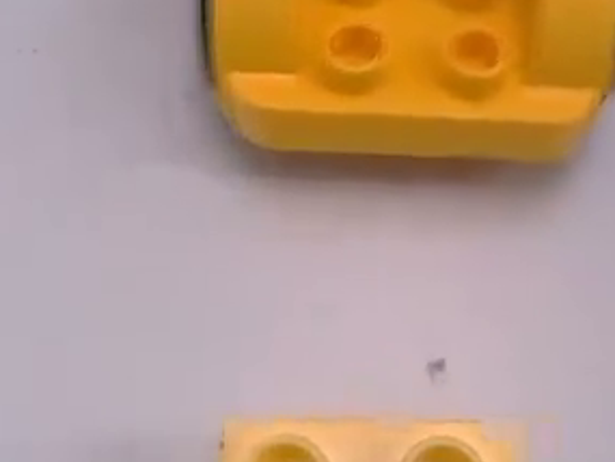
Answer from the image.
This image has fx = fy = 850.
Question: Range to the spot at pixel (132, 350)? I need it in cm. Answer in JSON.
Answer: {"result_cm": 12.0}

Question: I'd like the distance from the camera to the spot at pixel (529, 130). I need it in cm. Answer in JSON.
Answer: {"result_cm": 11.7}

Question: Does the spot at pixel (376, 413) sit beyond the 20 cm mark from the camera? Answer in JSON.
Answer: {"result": false}

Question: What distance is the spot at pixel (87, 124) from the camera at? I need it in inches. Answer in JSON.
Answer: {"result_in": 5.5}

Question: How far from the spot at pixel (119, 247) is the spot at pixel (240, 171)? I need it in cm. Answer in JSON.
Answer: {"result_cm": 2.2}

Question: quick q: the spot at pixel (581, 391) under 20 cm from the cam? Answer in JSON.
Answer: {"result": true}

